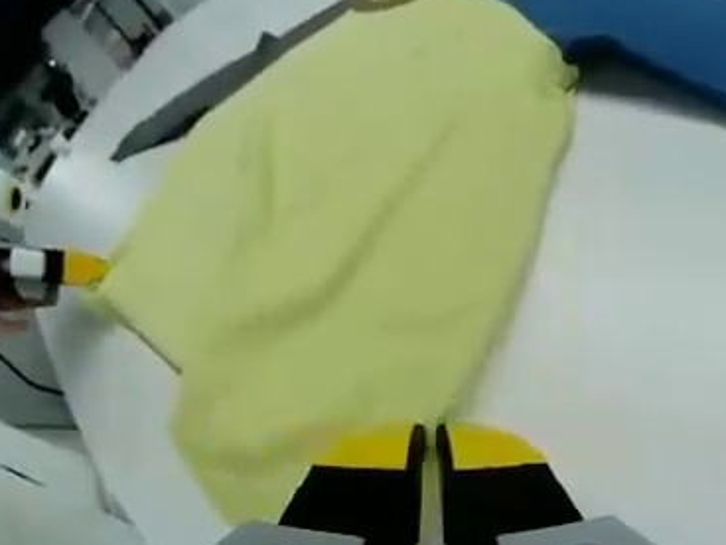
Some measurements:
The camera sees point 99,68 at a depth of 405 cm.
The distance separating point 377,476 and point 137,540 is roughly 19 cm.
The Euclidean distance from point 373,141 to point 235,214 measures 10 cm.
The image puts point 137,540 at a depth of 17 cm.
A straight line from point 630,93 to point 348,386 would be 17 cm long.
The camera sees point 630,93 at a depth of 15 cm.
